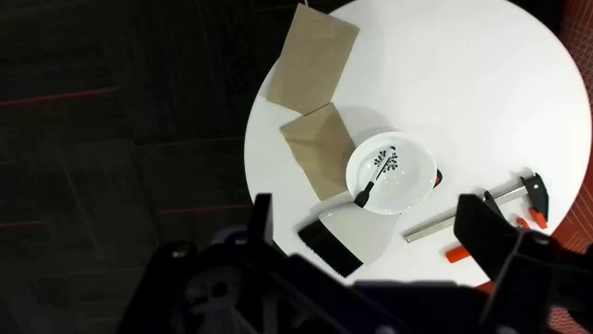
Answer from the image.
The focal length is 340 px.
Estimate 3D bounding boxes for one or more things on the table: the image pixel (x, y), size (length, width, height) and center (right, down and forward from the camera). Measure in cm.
- white bowl: [409, 178], [14.4, 13.4, 6.7], [15.7, 0.3, 58.8] cm

